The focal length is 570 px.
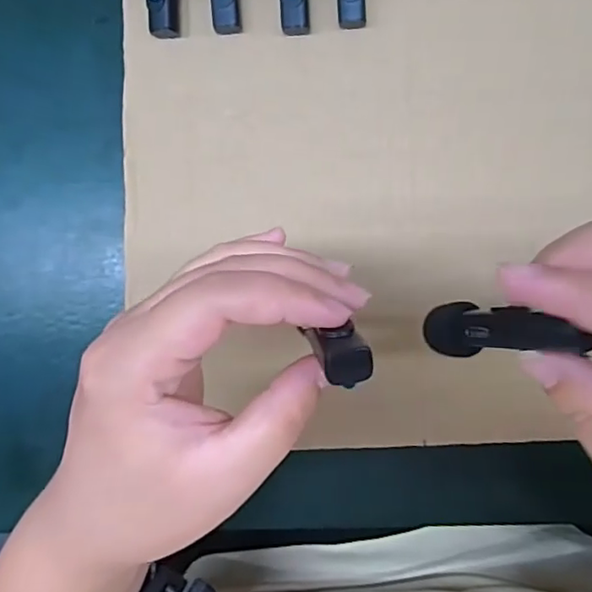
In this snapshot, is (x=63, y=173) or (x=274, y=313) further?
(x=63, y=173)

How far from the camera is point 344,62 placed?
306mm

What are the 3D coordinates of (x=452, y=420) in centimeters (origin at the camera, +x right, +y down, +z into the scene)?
(8.5, 6.5, 30.8)

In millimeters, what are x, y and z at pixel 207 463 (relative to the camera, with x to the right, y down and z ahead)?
(-27, 52, 192)

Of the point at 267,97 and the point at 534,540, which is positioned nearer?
the point at 267,97

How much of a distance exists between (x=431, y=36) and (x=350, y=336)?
0.654ft

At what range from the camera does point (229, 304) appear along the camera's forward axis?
18.0cm

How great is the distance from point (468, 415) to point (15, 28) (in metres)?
0.359

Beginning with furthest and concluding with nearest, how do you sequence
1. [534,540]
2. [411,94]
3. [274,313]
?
[534,540] > [411,94] > [274,313]

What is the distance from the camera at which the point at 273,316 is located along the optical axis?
183mm

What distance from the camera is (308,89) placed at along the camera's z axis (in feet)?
1.017

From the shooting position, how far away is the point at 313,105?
0.310 metres

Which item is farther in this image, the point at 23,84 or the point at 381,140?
the point at 23,84

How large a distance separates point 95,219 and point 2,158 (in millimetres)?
71

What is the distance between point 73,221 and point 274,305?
0.739 ft

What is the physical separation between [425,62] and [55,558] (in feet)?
0.928

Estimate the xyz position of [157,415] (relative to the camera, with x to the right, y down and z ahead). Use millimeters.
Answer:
(-42, 36, 186)

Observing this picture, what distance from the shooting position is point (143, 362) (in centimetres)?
17.9

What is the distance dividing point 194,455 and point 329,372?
0.051 m

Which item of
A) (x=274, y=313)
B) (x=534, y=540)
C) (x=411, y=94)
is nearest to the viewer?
(x=274, y=313)

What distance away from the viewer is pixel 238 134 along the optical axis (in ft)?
1.037

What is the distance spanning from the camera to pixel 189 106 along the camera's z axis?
319 millimetres

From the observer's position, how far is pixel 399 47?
30.1 centimetres
